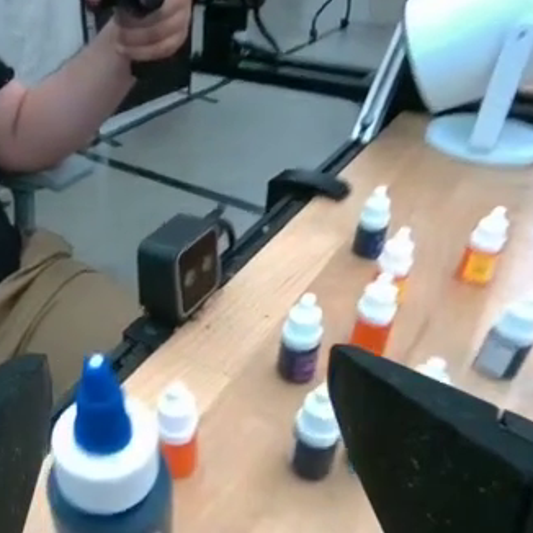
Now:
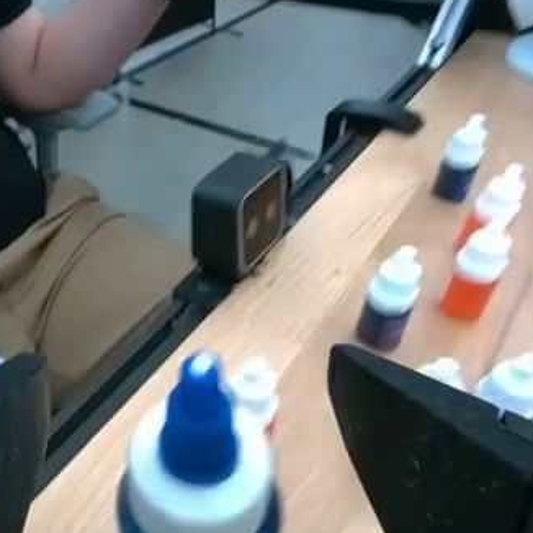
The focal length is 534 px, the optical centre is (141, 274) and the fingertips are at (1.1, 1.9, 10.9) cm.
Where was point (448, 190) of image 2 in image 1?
[364, 248]
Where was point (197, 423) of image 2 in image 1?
[95, 404]
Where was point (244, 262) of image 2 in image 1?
[183, 308]
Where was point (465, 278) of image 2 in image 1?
[365, 322]
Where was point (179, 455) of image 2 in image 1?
[87, 430]
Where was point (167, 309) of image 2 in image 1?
[117, 349]
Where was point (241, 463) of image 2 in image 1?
[134, 435]
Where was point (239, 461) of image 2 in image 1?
[132, 434]
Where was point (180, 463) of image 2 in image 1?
[89, 436]
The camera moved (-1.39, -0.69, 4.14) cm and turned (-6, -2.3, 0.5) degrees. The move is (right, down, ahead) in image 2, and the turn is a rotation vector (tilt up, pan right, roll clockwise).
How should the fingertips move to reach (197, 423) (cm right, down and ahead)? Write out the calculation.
Match in image 1: (95, 404)
Lens distortion: small
Corrected for the turn = (95, 404) rotated by (6, 2.3, -0.5) degrees = (118, 346)
Parallax in x = 118 - 197 = -79 px
Pixels from centre = 118 - 141 = -23 px
Depth = (focal length × move right - pixels from centre × move ahead) / parallax = (534 × (-1.39) - (-23) × 4.14) / (-79) = (-742.26 - (-95.22)) / (-79) = -647.04 / (-79) = 8.2 cm
Right of the camera = (x - centre x) × depth / focal length = (197 - 141) × 8.2 / 534 = 0.9 cm
Down from the camera = (y - centre y) × depth / focal length = (423 - 274) × 8.2 / 534 = 2.3 cm
Offset = (right, down, depth) - fingertips = (0.9, 2.3, 8.2) - (1.1, 1.9, 10.9) = (-0.2, 0.4, -2.7) cm
Would the fingertips close on that exact spot? maybe
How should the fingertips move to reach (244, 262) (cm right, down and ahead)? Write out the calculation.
Match in image 1: (183, 308)
Lens distortion: small
Corrected for the turn = (183, 308) rotated by (6, 2.3, -0.5) degrees = (205, 252)
Parallax in x = 205 - 244 = -39 px
Pixels from centre = 205 - 141 = 64 px
Depth = (focal length × move right - pixels from centre × move ahead) / parallax = (534 × (-1.39) - 64 × 4.14) / (-39) = (-742.26 - 264.96) / (-39) = -1007.22 / (-39) = 25.8 cm
Right of the camera = (x - centre x) × depth / focal length = (244 - 141) × 25.8 / 534 = 5.0 cm
Down from the camera = (y - centre y) × depth / focal length = (262 - 274) × 25.8 / 534 = -0.6 cm
Offset = (right, down, depth) - fingertips = (5.0, -0.6, 25.8) - (1.1, 1.9, 10.9) = (3.9, -2.5, 14.9) cm
Would the fingertips close on that exact spot? no
